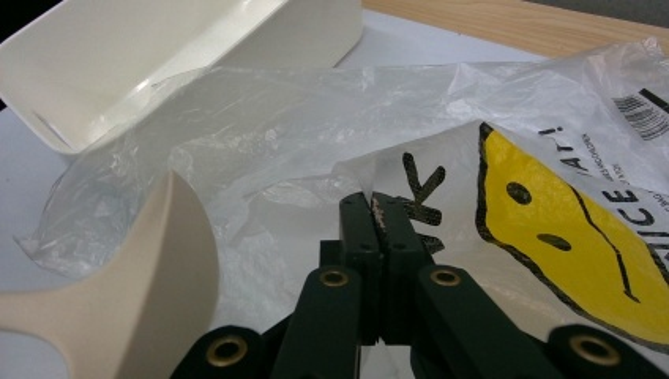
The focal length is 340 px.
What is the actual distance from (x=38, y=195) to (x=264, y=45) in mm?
265

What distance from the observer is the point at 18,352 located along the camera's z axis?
0.24m

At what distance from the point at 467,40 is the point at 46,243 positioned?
399 millimetres

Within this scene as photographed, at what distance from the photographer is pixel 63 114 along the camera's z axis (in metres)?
0.32

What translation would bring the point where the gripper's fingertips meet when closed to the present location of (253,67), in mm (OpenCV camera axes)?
(-64, -90, 123)

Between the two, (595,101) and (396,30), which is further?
(396,30)

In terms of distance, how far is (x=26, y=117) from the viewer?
0.735ft

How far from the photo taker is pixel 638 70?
24.1 cm

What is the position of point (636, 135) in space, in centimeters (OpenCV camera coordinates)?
(19.6, -3.5, 22.1)

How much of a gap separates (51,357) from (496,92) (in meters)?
0.37

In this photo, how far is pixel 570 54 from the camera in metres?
0.30

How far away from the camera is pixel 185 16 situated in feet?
1.23

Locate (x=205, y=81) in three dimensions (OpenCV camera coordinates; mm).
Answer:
(-79, -67, 211)

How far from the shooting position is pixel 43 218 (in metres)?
0.29

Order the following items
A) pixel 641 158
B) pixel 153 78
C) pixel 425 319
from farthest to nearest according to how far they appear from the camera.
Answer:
pixel 153 78 > pixel 641 158 > pixel 425 319

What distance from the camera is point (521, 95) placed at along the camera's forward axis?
25.9cm

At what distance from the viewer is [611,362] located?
50 mm

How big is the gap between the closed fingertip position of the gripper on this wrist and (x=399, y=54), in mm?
247

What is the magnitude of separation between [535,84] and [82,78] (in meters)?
0.40

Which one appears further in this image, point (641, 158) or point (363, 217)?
point (641, 158)

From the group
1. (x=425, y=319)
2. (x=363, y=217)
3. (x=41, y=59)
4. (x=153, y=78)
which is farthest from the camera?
(x=153, y=78)

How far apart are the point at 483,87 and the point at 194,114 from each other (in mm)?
215

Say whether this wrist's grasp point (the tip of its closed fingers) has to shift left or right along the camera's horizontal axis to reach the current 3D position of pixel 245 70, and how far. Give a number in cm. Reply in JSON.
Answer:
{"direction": "left", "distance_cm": 6.8}

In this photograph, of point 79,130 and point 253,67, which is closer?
point 253,67

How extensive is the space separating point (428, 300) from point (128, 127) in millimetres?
196

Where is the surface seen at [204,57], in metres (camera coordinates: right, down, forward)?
(-0.141, -0.143, 0.371)

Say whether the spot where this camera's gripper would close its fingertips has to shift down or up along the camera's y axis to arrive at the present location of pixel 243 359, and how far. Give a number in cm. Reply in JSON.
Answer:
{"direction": "down", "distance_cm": 2.0}
